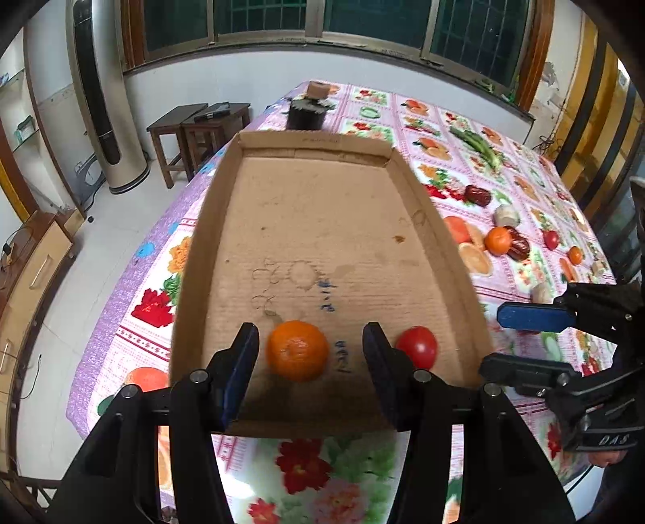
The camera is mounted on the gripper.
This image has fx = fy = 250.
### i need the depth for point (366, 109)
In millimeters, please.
481 mm

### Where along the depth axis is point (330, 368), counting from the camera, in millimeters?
153 mm

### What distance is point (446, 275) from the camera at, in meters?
0.195 m

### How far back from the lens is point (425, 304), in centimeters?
19.0 cm

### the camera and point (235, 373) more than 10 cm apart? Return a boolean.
false

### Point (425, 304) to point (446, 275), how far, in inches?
1.3 in

